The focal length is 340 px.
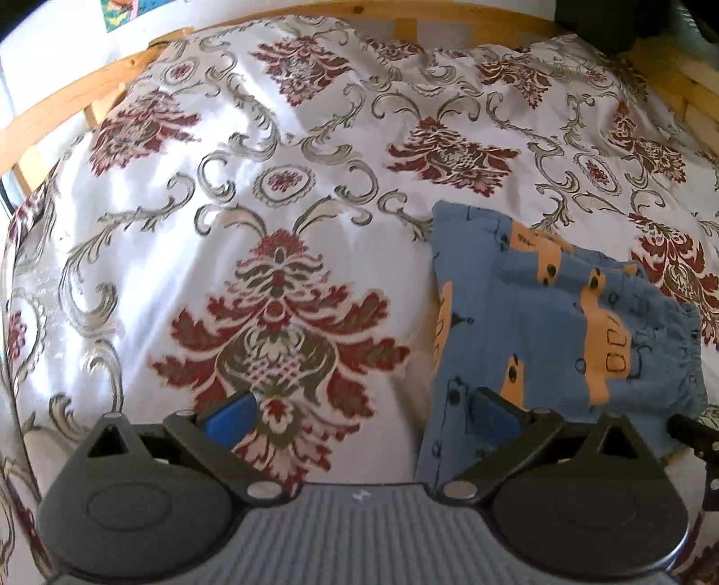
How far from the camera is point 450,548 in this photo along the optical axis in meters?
0.042

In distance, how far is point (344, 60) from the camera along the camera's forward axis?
16.73 inches

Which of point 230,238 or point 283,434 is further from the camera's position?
point 230,238

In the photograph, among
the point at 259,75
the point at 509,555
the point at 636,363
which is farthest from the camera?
the point at 259,75

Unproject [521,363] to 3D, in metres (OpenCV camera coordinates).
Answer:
(0.089, 0.029, 0.171)

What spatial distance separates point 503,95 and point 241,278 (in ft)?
1.526

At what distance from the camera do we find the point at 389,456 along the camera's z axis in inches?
6.44

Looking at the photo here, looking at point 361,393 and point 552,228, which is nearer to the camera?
point 361,393

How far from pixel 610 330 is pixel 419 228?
6.75 inches

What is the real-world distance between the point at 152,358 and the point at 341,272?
0.148 meters

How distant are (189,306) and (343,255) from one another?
12.3 centimetres

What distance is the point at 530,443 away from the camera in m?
0.071

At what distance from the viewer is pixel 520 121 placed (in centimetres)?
42.0

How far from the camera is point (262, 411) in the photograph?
0.172 m

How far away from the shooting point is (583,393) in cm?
16.2

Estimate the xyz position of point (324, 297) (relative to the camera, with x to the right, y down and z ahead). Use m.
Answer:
(-0.027, -0.011, 0.230)

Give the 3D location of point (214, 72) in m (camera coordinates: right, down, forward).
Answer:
(-0.213, -0.343, 0.350)

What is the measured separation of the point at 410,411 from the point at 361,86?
440mm

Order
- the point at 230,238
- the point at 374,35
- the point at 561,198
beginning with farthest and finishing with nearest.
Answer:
the point at 374,35 > the point at 561,198 > the point at 230,238

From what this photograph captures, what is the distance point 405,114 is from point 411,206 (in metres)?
0.210

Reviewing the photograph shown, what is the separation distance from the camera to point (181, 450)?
0.228 ft

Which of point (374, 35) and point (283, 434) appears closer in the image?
point (283, 434)

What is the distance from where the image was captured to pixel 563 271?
0.638ft
